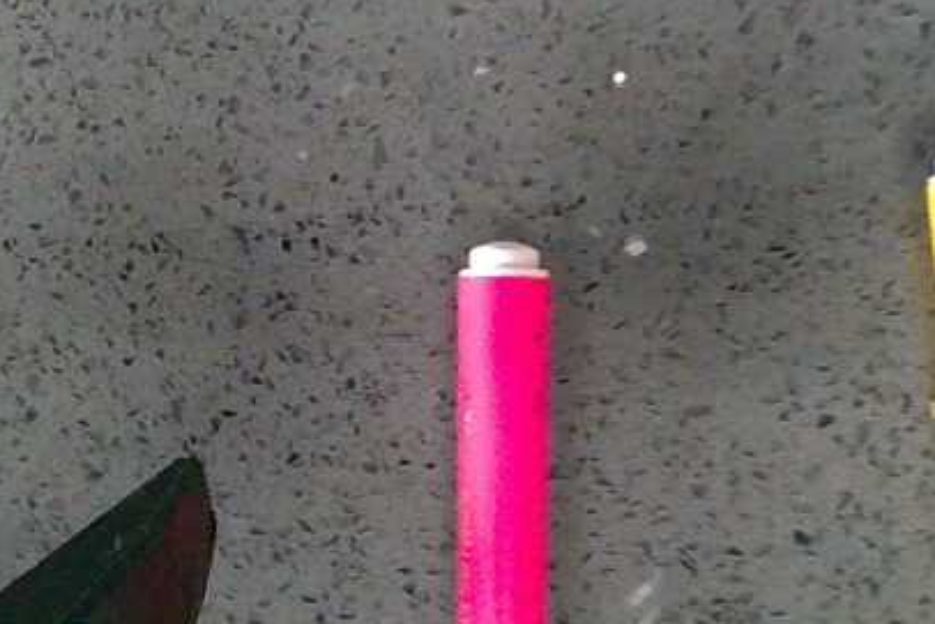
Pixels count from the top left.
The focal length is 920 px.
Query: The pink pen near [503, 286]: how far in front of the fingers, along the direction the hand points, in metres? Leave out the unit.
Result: 0.058
